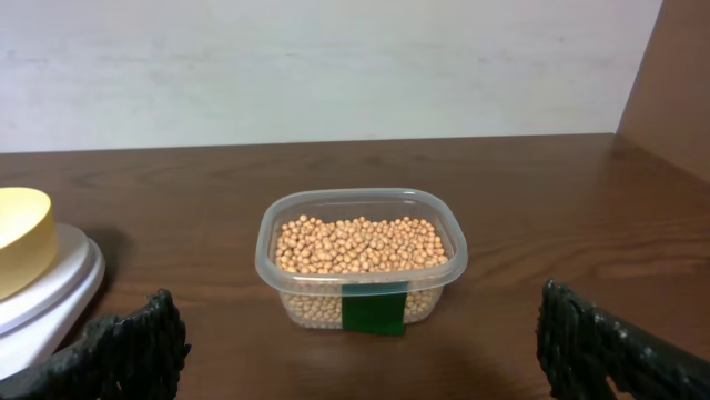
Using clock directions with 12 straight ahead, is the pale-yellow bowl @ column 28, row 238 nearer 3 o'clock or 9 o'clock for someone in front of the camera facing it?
3 o'clock
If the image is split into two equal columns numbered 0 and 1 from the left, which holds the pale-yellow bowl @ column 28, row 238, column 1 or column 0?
column 0
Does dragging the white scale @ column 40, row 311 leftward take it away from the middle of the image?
yes
